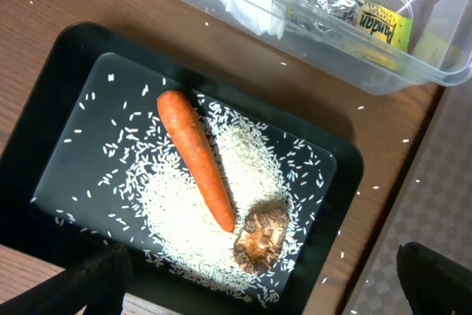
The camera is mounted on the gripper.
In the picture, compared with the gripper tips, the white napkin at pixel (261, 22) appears higher.
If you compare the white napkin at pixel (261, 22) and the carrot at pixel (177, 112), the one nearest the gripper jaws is the carrot.
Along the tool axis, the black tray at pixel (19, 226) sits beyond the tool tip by 12.0 cm.
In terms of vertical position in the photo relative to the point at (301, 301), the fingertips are further up.
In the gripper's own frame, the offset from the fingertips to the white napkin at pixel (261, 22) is 0.2 cm to the left, 7.0 cm up and 20.1 cm forward.
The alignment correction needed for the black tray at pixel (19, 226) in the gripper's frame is 21.1 cm to the left and 8.7 cm down.
